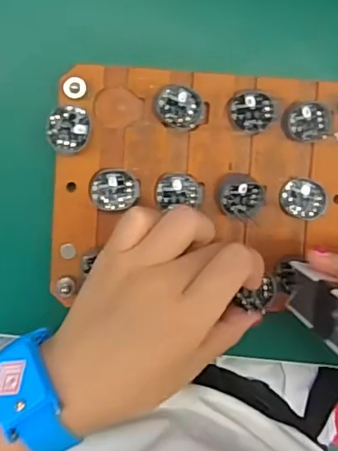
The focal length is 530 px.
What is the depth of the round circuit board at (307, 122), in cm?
33.0
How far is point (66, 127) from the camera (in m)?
0.308
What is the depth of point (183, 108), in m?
0.315
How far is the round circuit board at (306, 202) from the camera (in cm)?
33.4
